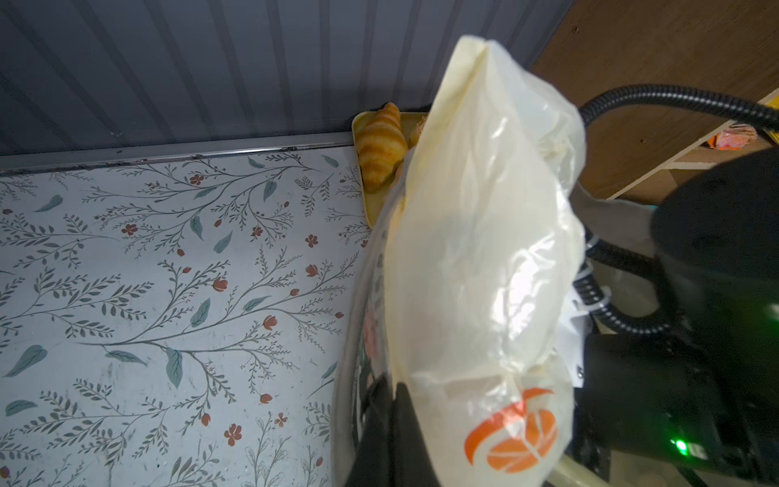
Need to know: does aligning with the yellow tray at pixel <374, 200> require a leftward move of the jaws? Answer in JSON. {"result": true}
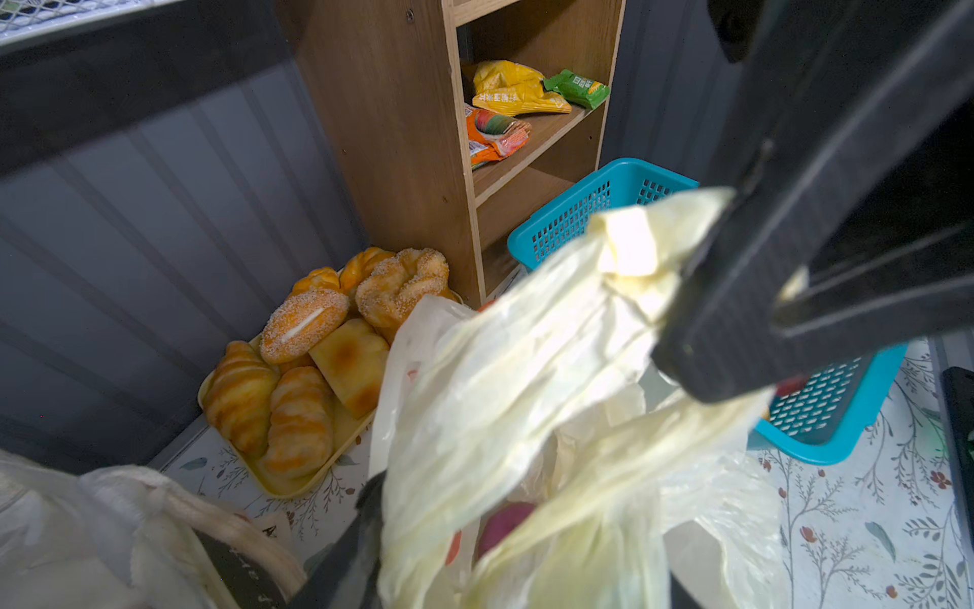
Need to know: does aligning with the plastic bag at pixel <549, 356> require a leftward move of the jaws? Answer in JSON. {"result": false}
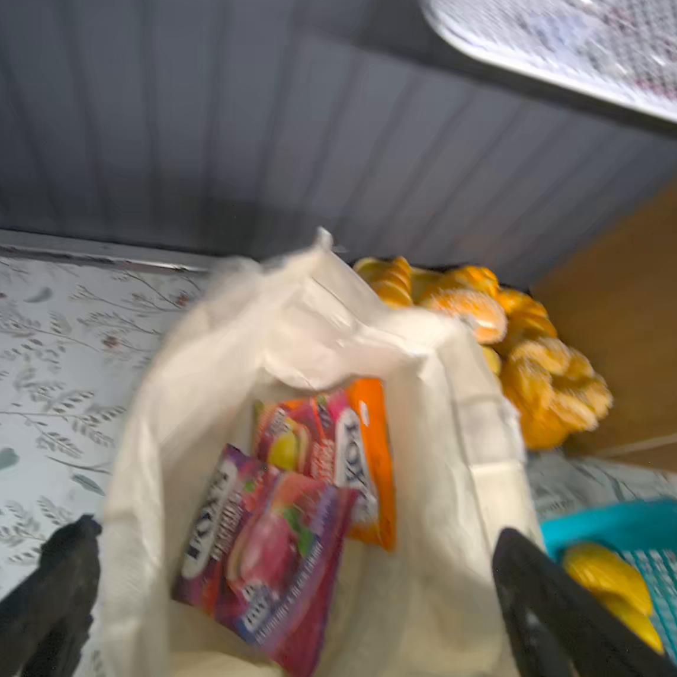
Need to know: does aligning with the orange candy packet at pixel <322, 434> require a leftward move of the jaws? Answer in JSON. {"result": false}
